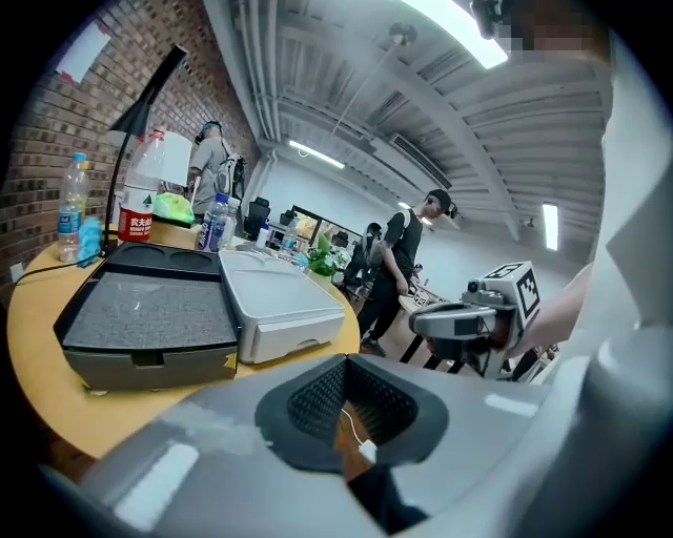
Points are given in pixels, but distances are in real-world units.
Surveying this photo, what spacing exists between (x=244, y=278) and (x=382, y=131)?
3.10 metres

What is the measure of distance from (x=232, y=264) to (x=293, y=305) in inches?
6.39

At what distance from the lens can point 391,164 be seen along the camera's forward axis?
8.157 feet

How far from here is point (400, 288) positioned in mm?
1189

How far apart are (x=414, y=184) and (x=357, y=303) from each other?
2.69 metres

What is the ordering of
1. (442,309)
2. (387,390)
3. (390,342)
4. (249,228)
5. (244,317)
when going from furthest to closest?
(249,228), (390,342), (442,309), (244,317), (387,390)

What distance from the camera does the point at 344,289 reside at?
9.889 ft

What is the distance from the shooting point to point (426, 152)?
211.1 cm

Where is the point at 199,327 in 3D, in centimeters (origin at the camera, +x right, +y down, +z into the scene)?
(-16.2, 6.3, 14.2)

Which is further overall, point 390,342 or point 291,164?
point 291,164

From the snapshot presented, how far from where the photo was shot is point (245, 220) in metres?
3.02

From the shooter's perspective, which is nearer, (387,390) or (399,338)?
(387,390)

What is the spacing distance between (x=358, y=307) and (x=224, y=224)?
8.140 feet

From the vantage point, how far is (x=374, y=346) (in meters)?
1.65

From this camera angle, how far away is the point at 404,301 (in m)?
1.01

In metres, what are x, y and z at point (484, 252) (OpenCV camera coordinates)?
(3.409, -0.472, 3.006)

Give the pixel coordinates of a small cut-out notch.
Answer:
(146,359)

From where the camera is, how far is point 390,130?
1982 millimetres
